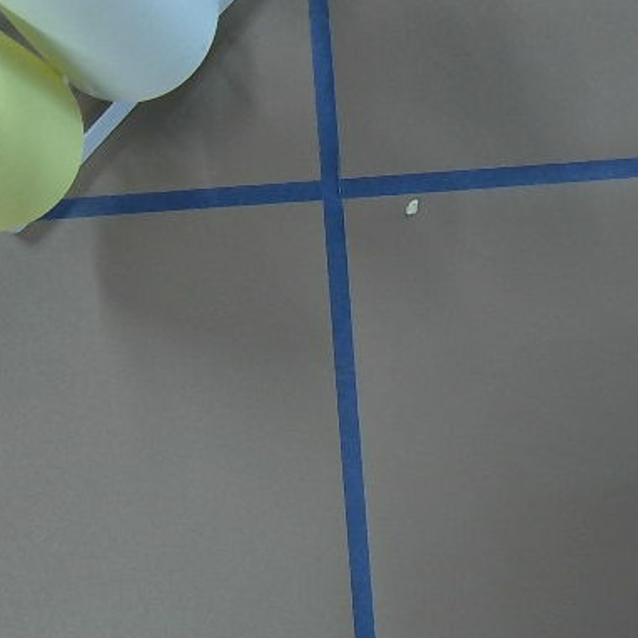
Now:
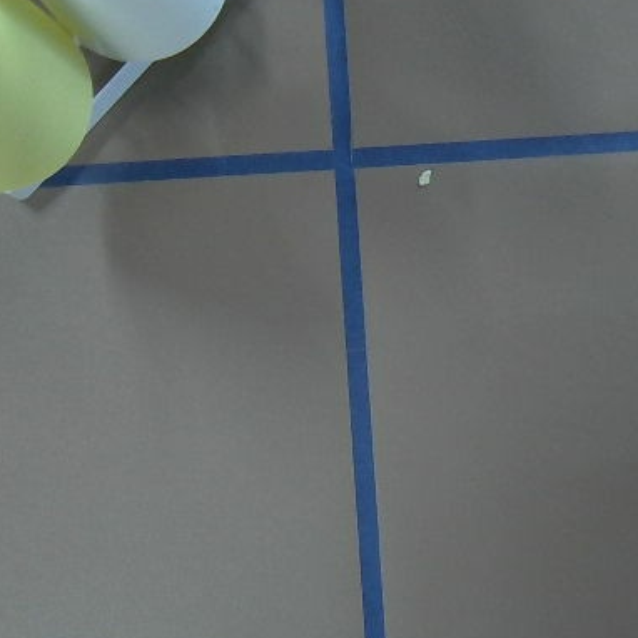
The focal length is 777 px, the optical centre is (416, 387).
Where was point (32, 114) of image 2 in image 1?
[23, 156]
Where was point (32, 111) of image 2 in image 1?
[23, 153]
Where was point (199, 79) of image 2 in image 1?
[189, 112]
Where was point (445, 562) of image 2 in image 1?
[435, 585]
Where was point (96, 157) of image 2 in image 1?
[88, 191]
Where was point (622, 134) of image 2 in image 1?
[605, 162]
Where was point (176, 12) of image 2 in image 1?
[163, 54]
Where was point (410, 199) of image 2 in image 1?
[397, 228]
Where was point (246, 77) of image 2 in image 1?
[235, 110]
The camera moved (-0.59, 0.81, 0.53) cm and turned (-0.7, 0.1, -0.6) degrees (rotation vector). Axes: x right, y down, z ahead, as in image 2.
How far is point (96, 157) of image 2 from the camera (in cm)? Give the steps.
In image 1: (88, 191)
Lens distortion: small
Without the rotation = (88, 191) rotated by (0.7, -0.1, 0.6) degrees = (87, 177)
Shift in y = 177 − 157 = 20 px
Pixels from centre = 177 − 387 = -210 px
Depth = (focal length × move down − pixels from centre × move ahead) / shift = (777 × 0.81 − (-210) × 0.53) / 20 = (629.37 − (-111.3)) / 20 = 740.67 / 20 = 37.0 cm
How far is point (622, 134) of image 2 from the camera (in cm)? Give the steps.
In image 1: (605, 162)
Lens distortion: small
Without the rotation = (605, 162) rotated by (0.7, -0.1, 0.6) degrees = (607, 154)
Shift in y = 154 − 134 = 20 px
Pixels from centre = 154 − 387 = -233 px
Depth = (focal length × move down − pixels from centre × move ahead) / shift = (777 × 0.81 − (-233) × 0.53) / 20 = (629.37 − (-123.49)) / 20 = 752.86 / 20 = 37.6 cm
